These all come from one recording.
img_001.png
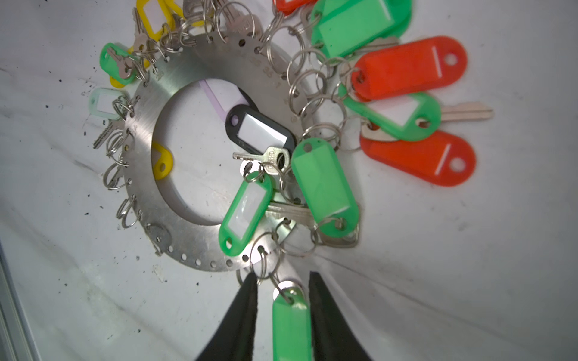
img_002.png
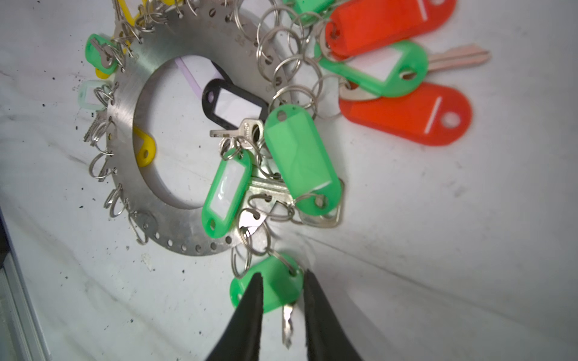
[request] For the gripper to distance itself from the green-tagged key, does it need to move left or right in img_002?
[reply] right
